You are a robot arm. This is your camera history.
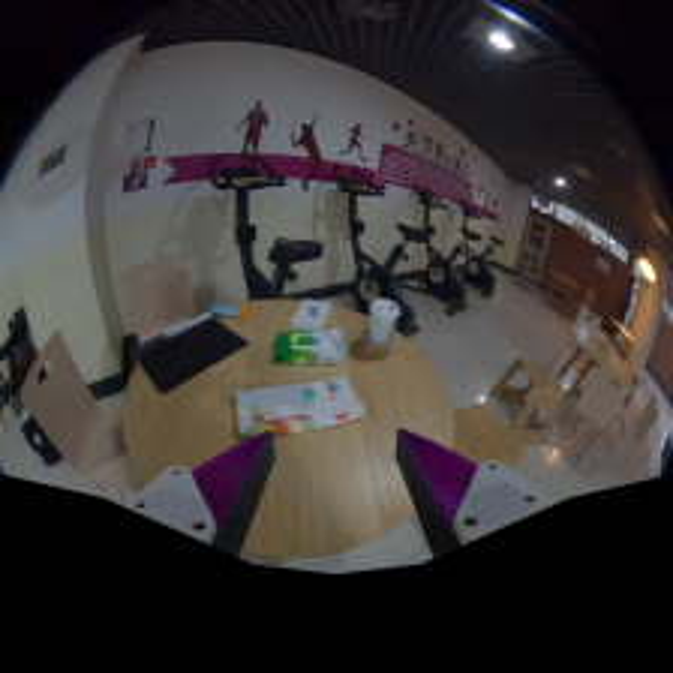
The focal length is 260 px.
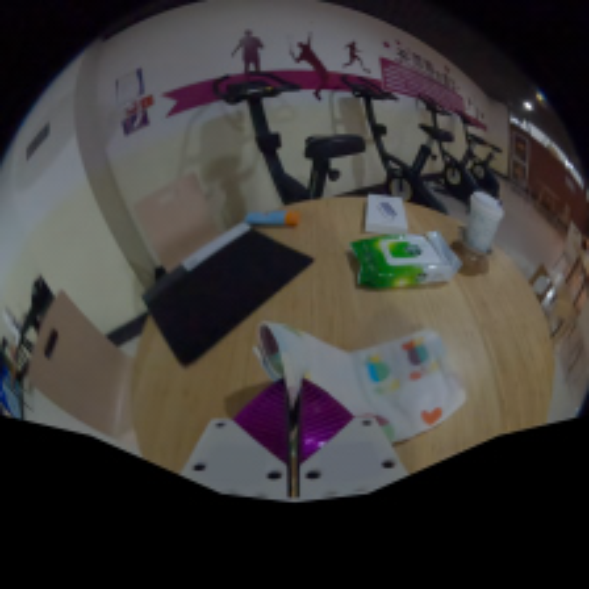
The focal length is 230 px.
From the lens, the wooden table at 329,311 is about 37.9 cm away.
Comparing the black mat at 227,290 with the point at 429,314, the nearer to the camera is the point at 429,314.
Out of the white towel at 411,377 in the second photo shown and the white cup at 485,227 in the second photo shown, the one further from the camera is the white cup.
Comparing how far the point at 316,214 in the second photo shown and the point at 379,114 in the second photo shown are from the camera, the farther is the point at 379,114 in the second photo shown.
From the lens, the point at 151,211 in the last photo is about 94.3 cm away.
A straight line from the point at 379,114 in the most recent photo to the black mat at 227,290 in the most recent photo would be 262.1 cm long.
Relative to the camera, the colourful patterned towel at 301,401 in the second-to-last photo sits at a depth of 60.4 cm.
